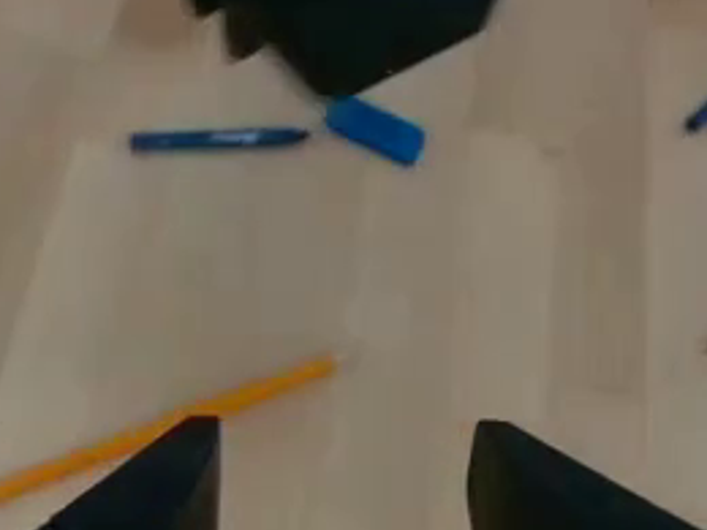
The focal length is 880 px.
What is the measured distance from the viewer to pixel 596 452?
1.311 feet

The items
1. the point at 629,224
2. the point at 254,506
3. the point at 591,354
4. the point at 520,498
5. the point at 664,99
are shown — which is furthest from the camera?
the point at 664,99

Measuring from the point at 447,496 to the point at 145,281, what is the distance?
6.40 inches

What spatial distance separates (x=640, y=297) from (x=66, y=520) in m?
0.400

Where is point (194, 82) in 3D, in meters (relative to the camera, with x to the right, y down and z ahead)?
(-0.081, -0.091, 0.441)

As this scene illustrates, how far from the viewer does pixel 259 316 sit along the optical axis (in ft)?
1.295

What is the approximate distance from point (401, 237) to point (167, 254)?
11.1 cm

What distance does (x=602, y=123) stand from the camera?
480mm

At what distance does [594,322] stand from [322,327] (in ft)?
0.429

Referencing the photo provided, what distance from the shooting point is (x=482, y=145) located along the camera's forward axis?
1.506ft

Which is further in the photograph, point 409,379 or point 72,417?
point 409,379

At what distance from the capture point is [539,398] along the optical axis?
0.405m

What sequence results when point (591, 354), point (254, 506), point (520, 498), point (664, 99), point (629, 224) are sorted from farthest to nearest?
point (664, 99) → point (629, 224) → point (591, 354) → point (254, 506) → point (520, 498)

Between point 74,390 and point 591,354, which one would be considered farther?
point 591,354

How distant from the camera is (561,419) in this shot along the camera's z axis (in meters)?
0.403

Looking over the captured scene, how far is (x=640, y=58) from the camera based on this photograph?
19.89 inches

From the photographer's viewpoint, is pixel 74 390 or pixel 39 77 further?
pixel 39 77

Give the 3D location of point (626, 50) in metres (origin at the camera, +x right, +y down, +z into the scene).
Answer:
(0.148, -0.117, 0.505)

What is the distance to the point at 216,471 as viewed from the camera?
96 mm

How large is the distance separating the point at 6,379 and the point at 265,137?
6.56 inches

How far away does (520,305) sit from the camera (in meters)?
0.424

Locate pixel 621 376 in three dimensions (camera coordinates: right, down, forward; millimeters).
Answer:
(122, 52, 419)

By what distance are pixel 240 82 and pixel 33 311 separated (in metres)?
0.156
